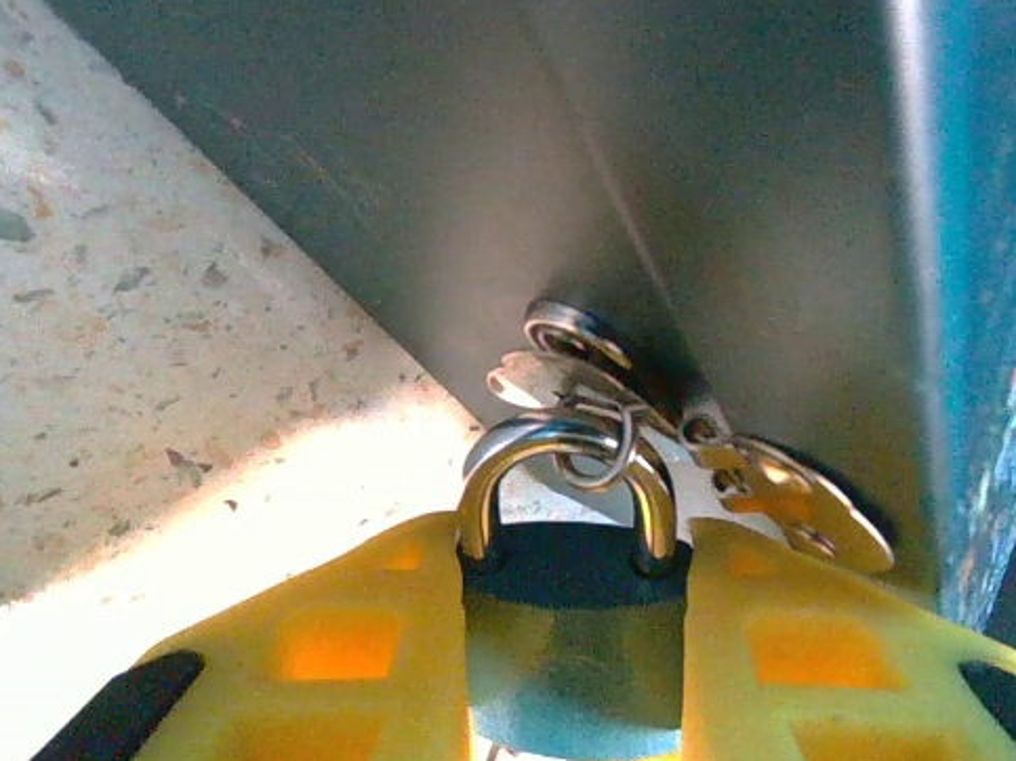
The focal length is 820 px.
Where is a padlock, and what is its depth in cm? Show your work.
Pixel: (573, 604)
Edges: (463, 584), (684, 584)
Apparent span = 684 − 463 = 221 px
Physical span ≈ 2.1 cm
Depth = focal length × physical span / apparent span = 820 × 2.1 / 221 = 7.8 cm
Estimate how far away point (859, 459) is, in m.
0.07
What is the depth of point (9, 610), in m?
0.08
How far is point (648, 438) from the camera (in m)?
0.09
